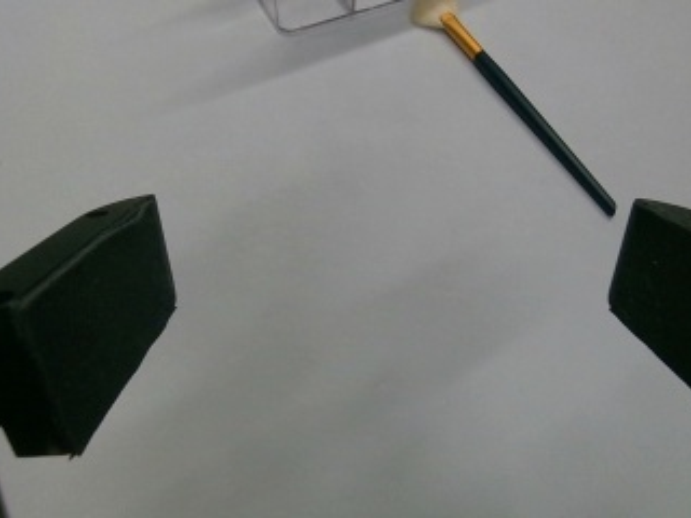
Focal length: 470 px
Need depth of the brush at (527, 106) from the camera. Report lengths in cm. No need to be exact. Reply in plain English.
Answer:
The brush at (527, 106) sits about 23 cm away.
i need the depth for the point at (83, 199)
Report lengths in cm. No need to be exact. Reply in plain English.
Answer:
Close to 20 cm.
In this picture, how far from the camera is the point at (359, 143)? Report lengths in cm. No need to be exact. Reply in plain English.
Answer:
Depth: 22 cm.
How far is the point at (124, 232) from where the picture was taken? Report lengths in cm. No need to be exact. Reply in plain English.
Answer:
The camera is 8 cm from the point at (124, 232).
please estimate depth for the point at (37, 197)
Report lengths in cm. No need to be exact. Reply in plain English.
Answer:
Maybe 20 cm.
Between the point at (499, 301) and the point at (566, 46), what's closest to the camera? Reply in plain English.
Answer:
the point at (499, 301)
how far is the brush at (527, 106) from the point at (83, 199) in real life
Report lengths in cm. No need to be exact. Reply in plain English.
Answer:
roughly 21 cm
